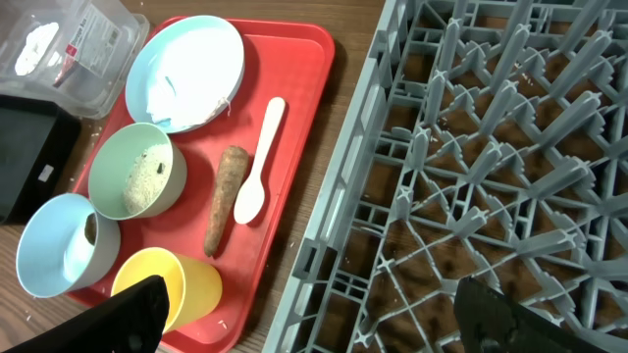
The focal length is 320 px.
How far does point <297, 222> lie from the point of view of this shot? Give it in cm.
Around 34 centimetres.

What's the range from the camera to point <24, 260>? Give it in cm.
Around 37 centimetres.

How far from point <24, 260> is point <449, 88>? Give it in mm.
Around 521 millimetres.

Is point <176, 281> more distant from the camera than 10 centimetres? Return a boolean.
True

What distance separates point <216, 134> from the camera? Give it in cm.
Around 41 centimetres.

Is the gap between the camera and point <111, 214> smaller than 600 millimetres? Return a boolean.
True

